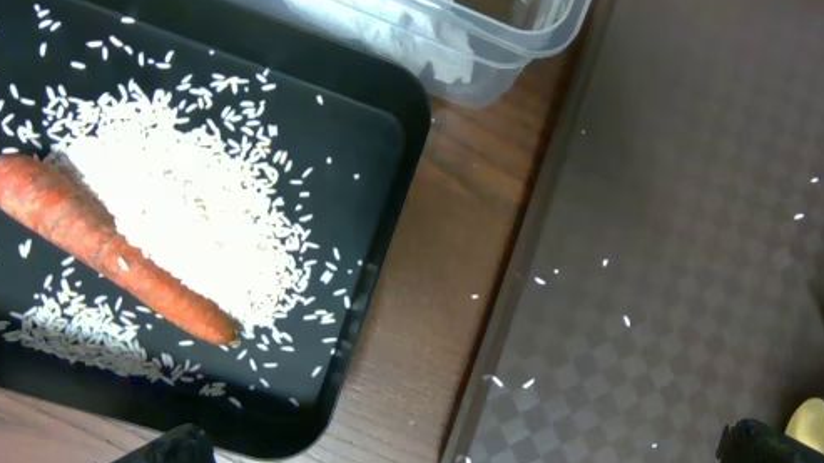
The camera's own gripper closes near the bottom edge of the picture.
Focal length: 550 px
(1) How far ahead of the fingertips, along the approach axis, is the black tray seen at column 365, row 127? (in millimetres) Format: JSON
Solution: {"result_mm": 217}
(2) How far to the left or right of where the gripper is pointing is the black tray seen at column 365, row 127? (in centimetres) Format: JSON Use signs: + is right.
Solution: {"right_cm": -5.2}
